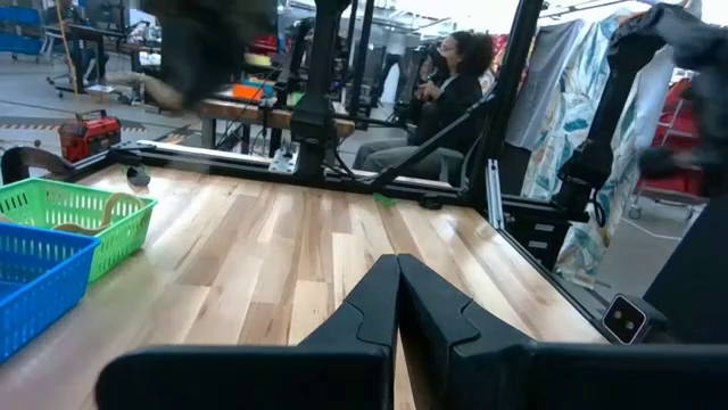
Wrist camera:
### Estimate the distance from the fingertips to the blue basket at pixel (47, 256). [mm] No need to be exact.
374

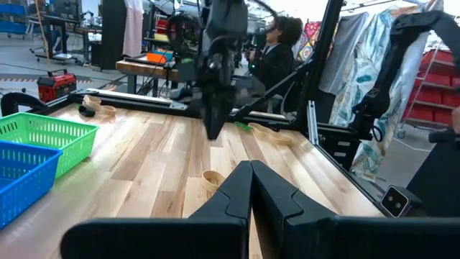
### Estimate the distance from the fingertips to the blue basket at pixel (27, 161). [mm] No need to be exact.
376

